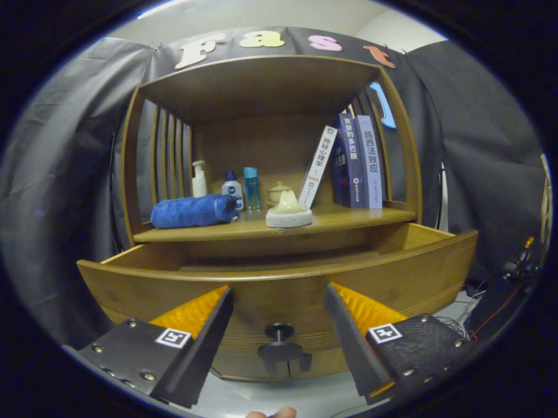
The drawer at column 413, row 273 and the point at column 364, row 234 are 321 millimeters apart.
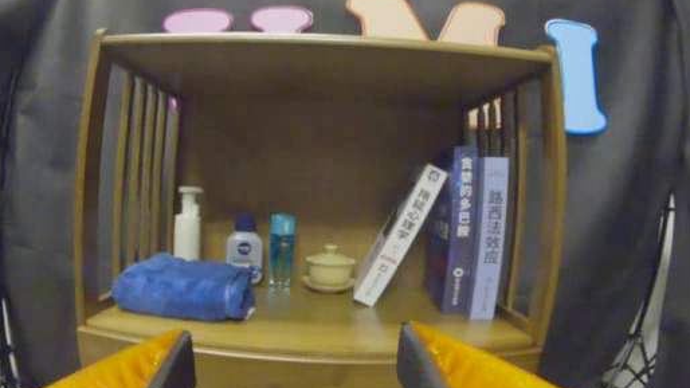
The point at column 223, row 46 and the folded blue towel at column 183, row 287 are 341 millimeters apart.
